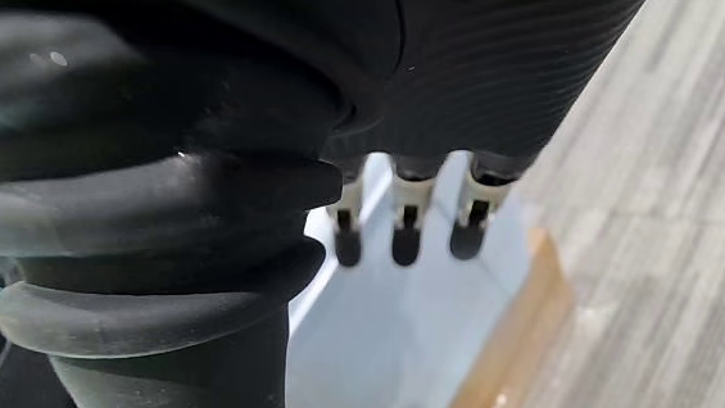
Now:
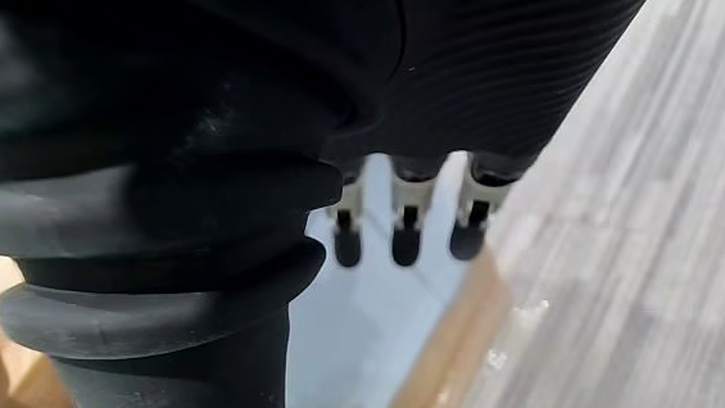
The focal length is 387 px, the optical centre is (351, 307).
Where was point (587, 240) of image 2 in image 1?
[659, 234]
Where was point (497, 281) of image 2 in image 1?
[560, 279]
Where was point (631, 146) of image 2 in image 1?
[706, 135]
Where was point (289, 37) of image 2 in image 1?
on the gripper
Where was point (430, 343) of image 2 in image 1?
[492, 339]
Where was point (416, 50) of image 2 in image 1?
on the gripper
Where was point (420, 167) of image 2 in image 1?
on the gripper
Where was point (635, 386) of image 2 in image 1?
[718, 389]
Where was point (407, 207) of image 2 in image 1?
on the gripper
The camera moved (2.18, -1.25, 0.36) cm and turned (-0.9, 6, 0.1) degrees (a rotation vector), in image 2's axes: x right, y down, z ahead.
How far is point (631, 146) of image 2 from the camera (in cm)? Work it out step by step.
In image 1: (706, 135)
Lens distortion: small
Corrected for the turn = (706, 135) rotated by (0.9, -6, -0.1) degrees = (639, 142)
Disparity in x = 639 - 631 = 8 px, too small to triangulate
Depth ≈ 63.0 cm
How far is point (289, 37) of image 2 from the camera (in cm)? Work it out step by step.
In image 1: it moves with the camera, so can't triangulate
Depth ≈ 4.4 cm
